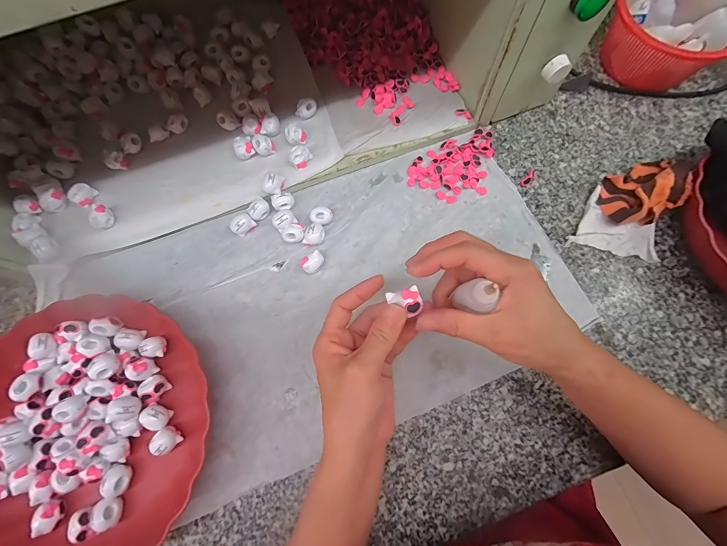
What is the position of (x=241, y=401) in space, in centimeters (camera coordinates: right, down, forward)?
(-12.6, 13.2, 33.1)

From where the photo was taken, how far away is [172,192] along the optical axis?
38.8cm

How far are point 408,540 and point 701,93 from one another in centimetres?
62.4

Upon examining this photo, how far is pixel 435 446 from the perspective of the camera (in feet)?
1.029

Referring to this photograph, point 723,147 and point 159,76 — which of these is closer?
point 723,147

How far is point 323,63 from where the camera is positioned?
0.426m

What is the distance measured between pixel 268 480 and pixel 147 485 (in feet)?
0.390

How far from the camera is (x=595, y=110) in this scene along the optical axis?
414 millimetres

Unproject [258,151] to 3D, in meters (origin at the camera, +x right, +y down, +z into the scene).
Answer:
(-0.125, -0.145, 0.382)

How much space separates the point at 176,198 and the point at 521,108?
17.40 inches

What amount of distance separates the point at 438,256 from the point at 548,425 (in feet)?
0.739

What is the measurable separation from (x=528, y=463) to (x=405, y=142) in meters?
0.369

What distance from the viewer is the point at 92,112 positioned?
0.414 metres

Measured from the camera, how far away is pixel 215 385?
1.096 ft

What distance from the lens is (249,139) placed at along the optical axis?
1.258 ft

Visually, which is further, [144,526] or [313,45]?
[313,45]

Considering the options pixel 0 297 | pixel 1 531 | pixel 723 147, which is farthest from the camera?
pixel 0 297

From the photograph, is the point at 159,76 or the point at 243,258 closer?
the point at 243,258

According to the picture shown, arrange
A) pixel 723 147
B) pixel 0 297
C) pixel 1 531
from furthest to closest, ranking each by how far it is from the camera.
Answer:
1. pixel 0 297
2. pixel 723 147
3. pixel 1 531

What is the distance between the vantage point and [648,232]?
0.361 meters

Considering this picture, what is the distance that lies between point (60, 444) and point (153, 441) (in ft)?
0.299

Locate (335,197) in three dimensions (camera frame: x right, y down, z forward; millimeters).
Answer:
(-35, -93, 394)

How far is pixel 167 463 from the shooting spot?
0.316 meters
